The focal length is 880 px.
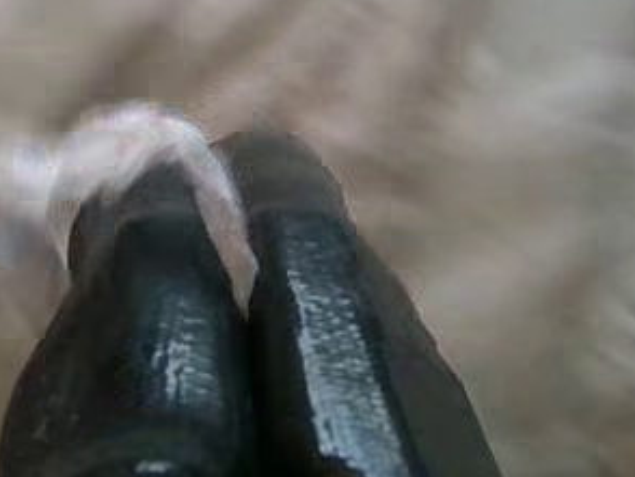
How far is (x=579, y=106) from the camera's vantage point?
216mm

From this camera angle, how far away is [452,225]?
0.200 metres

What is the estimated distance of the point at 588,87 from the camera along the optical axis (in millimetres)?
218

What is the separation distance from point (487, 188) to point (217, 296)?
14.8 centimetres

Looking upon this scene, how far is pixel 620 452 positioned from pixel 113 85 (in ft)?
0.451

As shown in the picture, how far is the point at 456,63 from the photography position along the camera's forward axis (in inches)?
8.47

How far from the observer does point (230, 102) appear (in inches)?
7.97

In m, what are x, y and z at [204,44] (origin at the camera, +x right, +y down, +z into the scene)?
(-0.028, -0.047, 0.209)

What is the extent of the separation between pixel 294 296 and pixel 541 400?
0.142m

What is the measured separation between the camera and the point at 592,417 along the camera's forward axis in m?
0.197

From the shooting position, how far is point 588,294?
0.201 m

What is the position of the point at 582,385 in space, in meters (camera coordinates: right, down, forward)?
(0.055, 0.031, 0.197)

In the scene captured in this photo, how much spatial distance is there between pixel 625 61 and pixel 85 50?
0.434 ft

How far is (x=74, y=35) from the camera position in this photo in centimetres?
20.6
